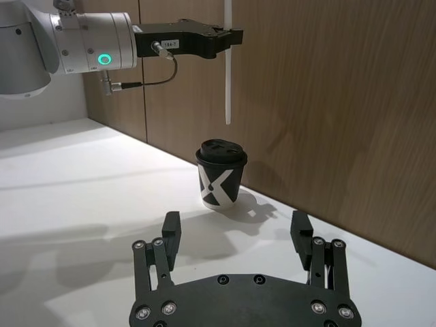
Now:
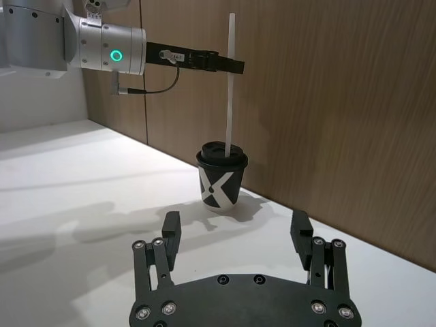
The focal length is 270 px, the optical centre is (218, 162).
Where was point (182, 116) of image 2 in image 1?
[182, 114]
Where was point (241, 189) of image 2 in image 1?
[241, 186]
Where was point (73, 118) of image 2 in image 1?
[73, 117]
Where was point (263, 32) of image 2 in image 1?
[263, 29]
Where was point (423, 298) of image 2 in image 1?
[424, 296]
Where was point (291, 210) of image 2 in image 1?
[291, 209]
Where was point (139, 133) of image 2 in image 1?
[139, 132]
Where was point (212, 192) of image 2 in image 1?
[211, 190]
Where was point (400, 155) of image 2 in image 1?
[401, 153]
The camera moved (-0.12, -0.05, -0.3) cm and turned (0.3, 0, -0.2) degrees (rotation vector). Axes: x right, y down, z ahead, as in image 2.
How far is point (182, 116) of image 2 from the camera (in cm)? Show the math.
Same point in image 1: (182, 114)
Lens distortion: small
With the camera's turn undone = (182, 114) rotated by (-0.3, 0, 0.2) degrees = (182, 115)
Shift in y = 115 - 116 = -1 px, too small to triangulate
Estimated depth ≈ 63.6 cm
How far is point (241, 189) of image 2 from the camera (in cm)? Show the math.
Same point in image 1: (241, 186)
Lens distortion: small
With the camera's turn undone = (241, 186) rotated by (-0.3, 0, 0.2) degrees = (241, 188)
Shift in y = 188 - 189 = -1 px, too small to triangulate
Estimated depth ≈ 56.1 cm
